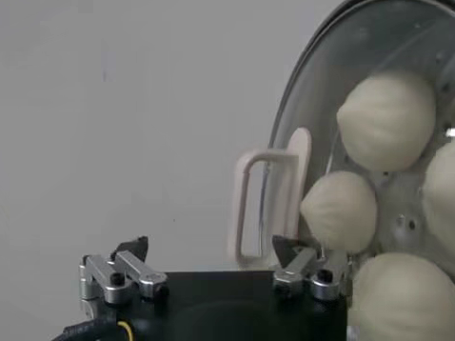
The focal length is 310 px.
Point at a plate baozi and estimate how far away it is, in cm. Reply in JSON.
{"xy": [385, 116], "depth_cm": 21.7}
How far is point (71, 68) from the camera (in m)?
0.50
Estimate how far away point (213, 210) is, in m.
0.53
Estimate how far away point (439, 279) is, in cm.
18.6
